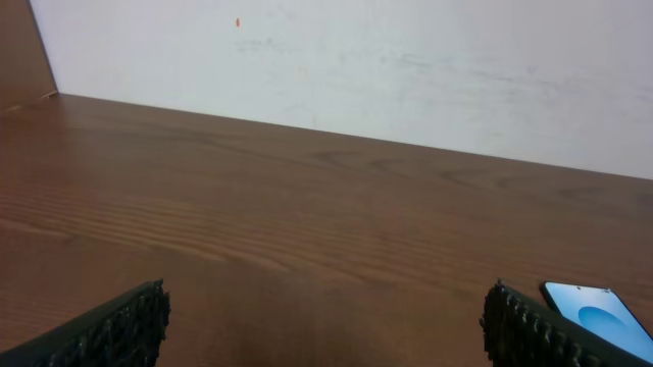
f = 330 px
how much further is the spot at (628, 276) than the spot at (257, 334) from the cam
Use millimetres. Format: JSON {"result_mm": 112}
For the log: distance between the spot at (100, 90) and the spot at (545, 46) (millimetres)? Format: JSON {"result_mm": 775}
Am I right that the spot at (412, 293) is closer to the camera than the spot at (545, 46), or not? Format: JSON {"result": true}
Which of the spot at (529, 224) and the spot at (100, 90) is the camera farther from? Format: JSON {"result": "spot at (100, 90)"}
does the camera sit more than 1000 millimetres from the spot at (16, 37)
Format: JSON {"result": false}
